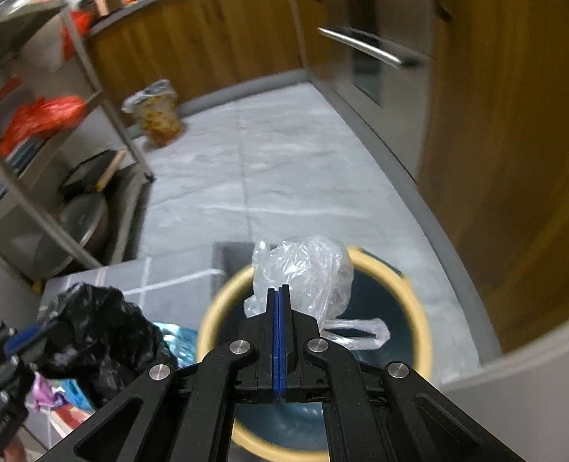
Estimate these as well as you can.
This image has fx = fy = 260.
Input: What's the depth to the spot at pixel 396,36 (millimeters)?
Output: 389 millimeters
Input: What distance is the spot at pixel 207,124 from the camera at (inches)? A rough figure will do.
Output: 48 inches
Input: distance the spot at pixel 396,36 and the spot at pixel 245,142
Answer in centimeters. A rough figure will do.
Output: 75 centimeters
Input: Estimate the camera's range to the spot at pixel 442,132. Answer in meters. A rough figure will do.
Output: 0.39 meters
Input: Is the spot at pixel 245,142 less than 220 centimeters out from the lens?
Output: yep
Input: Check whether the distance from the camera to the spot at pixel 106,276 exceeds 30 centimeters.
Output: yep
